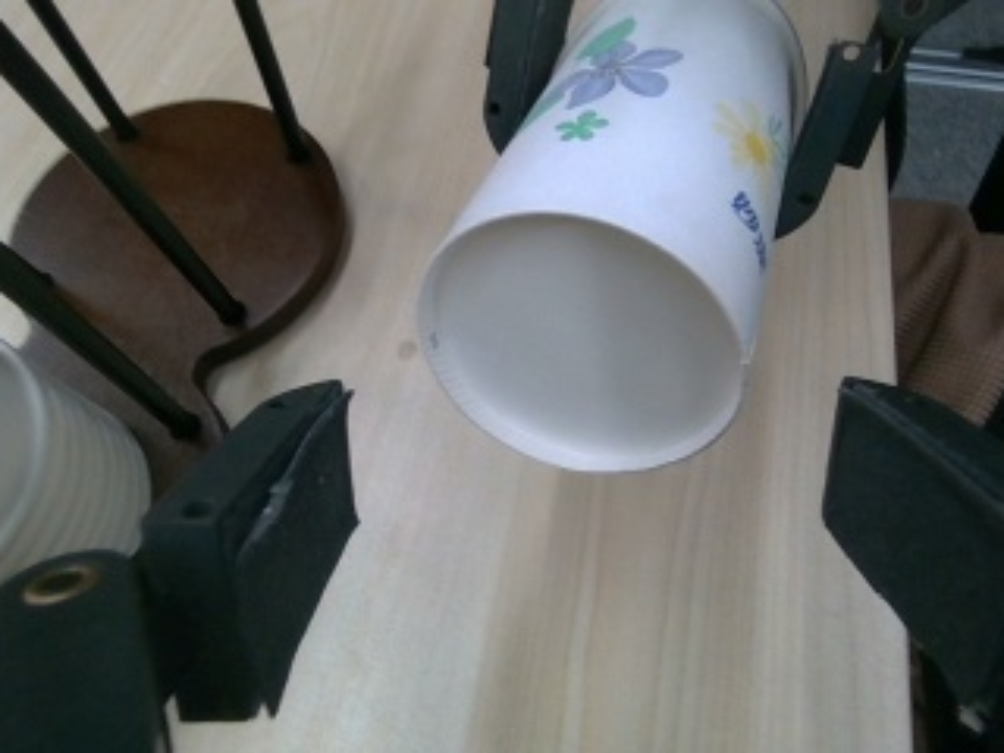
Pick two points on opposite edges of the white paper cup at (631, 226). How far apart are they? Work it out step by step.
Actual size ≈ 4.6 cm
Edges: (476, 195), (765, 254)
Apparent size = √((765 - 476)² + (254 - 195)²) = 295 px
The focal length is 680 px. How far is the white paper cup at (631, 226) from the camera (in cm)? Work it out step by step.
Distance from the camera = focal length · actual size / apparent size = 680 · 4.6 / 295 = 10.6 cm
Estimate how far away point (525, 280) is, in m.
0.105
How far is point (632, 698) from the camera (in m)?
0.171
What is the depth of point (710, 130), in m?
0.109
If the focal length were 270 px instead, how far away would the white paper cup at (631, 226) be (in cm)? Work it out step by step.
Distance from the camera = focal length · actual size / apparent size = 270 · 4.6 / 295 = 4.2 cm
